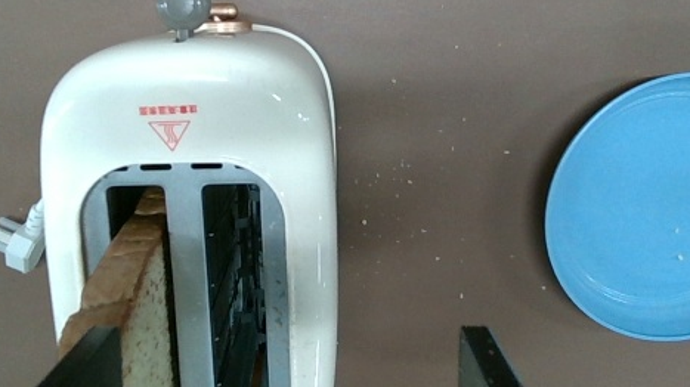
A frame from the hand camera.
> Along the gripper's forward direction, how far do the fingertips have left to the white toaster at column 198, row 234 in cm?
around 9.0 centimetres
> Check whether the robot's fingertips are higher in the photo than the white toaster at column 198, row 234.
no
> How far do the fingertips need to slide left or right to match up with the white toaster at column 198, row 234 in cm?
4.7 centimetres left
